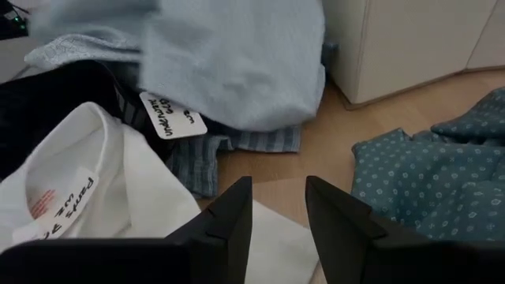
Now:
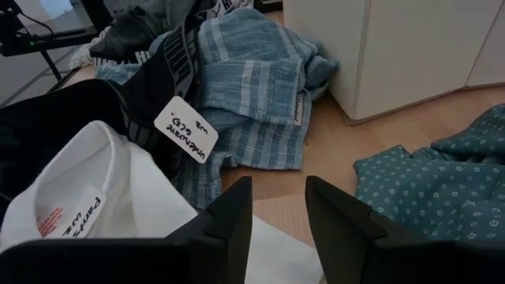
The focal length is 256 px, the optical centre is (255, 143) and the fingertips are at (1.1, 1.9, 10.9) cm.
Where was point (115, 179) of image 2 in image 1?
[108, 161]
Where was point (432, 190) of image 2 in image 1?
[431, 172]
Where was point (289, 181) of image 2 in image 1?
[288, 164]
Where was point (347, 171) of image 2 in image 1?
[346, 153]
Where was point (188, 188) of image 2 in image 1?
[184, 172]
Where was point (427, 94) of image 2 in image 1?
[427, 78]
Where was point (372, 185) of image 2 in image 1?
[371, 168]
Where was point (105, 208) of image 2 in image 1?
[98, 188]
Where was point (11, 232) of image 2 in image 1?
[1, 213]
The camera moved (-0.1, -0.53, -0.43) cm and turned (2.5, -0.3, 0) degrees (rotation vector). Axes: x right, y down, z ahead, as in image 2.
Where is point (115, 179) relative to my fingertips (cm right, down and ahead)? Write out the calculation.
Same point in image 1: (108, 161)
Lens distortion: small
Without the rotation = (108, 161) rotated by (-2.5, 0.3, 0) degrees = (109, 172)
Shift in y = 172 - 179 = -7 px, too small to triangulate
Depth ~ 16.4 cm
Right of the camera = (x - centre x) * depth / focal length = (115 - 255) * 16.4 / 256 = -9.0 cm
Down from the camera = (y - centre y) * depth / focal length = (179 - 143) * 16.4 / 256 = 2.3 cm
Offset = (right, down, depth) - fingertips = (-9.0, 2.3, 16.4) - (1.1, 1.9, 10.9) = (-10.1, 0.4, 5.5) cm
Between the fingers? no
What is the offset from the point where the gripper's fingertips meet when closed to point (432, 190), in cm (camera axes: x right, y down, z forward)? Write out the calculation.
Same point in image 1: (431, 172)
Lens distortion: small
Without the rotation = (431, 172) rotated by (-2.5, 0.3, 0) degrees = (434, 184)
Shift in y = 184 - 190 = -6 px, too small to triangulate
Depth ~ 17.0 cm
Right of the camera ~ 11.9 cm
Down from the camera ~ 3.2 cm
Offset = (right, down, depth) - fingertips = (11.9, 3.2, 17.0) - (1.1, 1.9, 10.9) = (10.8, 1.3, 6.1) cm
Between the fingers? no
